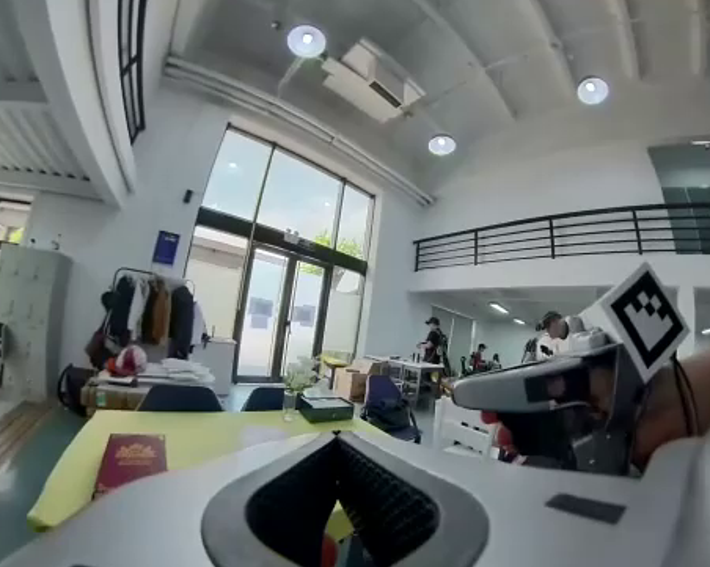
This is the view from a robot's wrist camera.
In three-dimensional space, how far apart are point column 412, row 241 and the red book @ column 132, row 464 (feet)?
Answer:
20.4
Along the viewing direction, how far away is point column 308, row 201 (feet)?
Answer:
15.2
Give me the range from the camera to the red book @ column 132, row 464. In feet, please.
Answer:
1.1
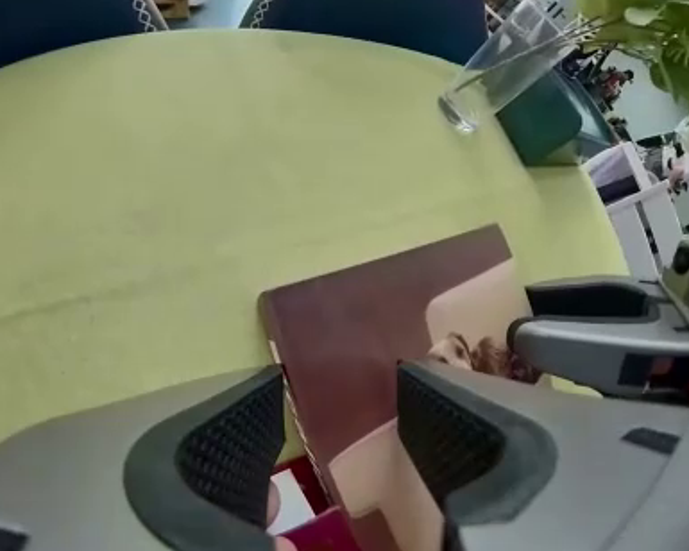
In three-dimensional space, how far apart are point column 505, row 147 and point column 455, row 151 (feet)?
Answer:
0.3
Along the viewing direction, how far away is point column 308, row 16 (feet)?
Answer:
0.6
Give me the range from the camera to point column 135, row 15. In feet, please.
Answer:
0.4
